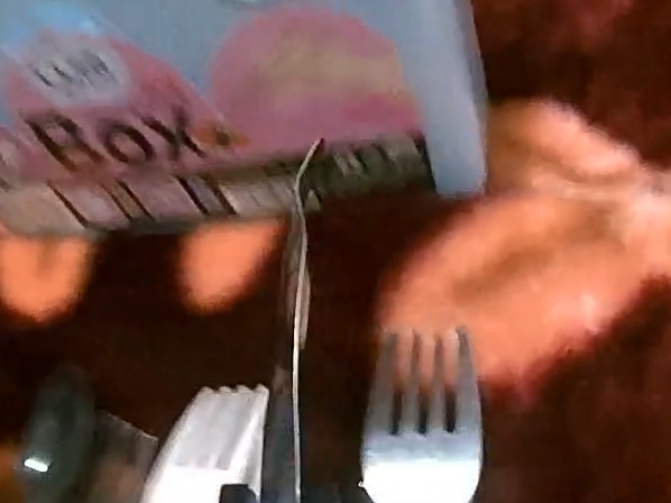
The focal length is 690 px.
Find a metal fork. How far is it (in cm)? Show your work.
Position in the image: (422, 433)
Opposite edges: (362, 472), (479, 472)
Span in the image = 479 - 362 = 117 px
Physical span ≈ 2.4 cm
Depth = focal length · physical span / span in the image = 690 · 2.4 / 117 = 14.2 cm
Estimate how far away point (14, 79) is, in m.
0.174
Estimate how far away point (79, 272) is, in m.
0.222
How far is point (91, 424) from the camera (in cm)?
17.4
